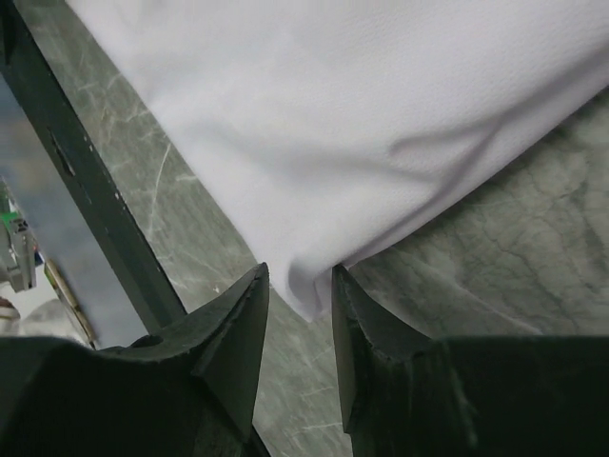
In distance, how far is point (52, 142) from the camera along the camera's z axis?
1.309 feet

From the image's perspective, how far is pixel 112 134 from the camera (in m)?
0.30

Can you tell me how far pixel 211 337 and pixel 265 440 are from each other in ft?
0.92

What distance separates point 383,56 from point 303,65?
3.2 centimetres

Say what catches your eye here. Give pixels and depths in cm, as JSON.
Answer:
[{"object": "white cloth", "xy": [381, 95], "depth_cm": 10.8}]

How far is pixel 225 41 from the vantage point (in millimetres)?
155

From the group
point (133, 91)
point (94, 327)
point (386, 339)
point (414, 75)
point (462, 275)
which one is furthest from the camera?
point (94, 327)

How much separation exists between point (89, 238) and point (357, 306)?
0.45 metres

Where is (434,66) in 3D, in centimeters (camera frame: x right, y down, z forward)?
(3.2, -4.2, 9.7)

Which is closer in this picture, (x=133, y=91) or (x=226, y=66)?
(x=226, y=66)

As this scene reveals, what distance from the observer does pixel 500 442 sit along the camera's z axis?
28 millimetres

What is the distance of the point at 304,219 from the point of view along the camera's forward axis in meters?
0.15

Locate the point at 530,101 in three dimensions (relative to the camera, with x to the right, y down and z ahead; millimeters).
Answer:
(52, -30, 88)

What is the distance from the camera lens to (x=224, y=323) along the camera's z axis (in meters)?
0.09

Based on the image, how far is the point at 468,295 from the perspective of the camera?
5.39 inches

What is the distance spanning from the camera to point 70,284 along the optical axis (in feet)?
2.06

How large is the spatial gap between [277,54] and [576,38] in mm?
94

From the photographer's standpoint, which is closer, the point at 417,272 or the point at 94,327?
the point at 417,272
